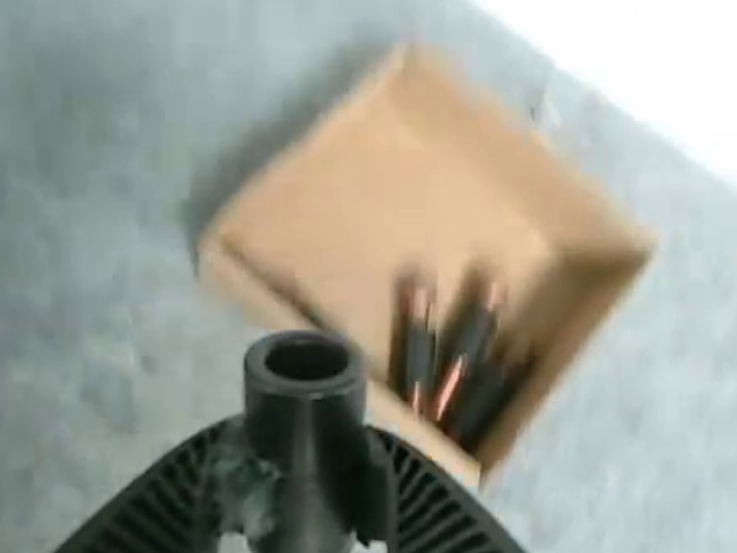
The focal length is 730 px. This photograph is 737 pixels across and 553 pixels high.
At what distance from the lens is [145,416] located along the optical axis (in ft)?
1.05

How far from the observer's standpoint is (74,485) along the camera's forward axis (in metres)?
0.30

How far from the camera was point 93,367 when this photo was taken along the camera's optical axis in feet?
1.06

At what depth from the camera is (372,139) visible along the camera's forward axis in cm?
38.9

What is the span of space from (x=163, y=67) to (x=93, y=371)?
160 millimetres

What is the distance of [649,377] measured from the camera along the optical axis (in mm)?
385

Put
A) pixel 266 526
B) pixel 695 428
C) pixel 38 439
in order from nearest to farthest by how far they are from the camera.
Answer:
pixel 266 526
pixel 38 439
pixel 695 428

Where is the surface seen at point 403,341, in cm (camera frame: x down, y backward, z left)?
(3.2, -35.4, -1.7)

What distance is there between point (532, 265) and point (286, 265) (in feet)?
0.42

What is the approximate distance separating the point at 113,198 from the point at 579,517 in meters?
0.27

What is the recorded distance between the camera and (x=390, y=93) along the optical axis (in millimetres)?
386

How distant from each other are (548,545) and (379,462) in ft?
0.85

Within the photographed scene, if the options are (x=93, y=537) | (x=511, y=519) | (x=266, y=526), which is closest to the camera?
(x=93, y=537)

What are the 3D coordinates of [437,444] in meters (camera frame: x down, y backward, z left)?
(0.068, -0.297, -0.028)

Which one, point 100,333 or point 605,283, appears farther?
point 605,283

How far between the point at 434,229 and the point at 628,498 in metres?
0.16

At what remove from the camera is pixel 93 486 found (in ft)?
1.01

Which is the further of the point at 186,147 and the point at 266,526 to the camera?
the point at 186,147

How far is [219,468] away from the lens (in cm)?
11.1

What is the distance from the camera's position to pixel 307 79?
0.40 m

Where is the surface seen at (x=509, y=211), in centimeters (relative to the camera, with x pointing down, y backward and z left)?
(-3.4, -39.5, -7.5)

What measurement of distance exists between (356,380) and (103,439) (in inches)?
9.22
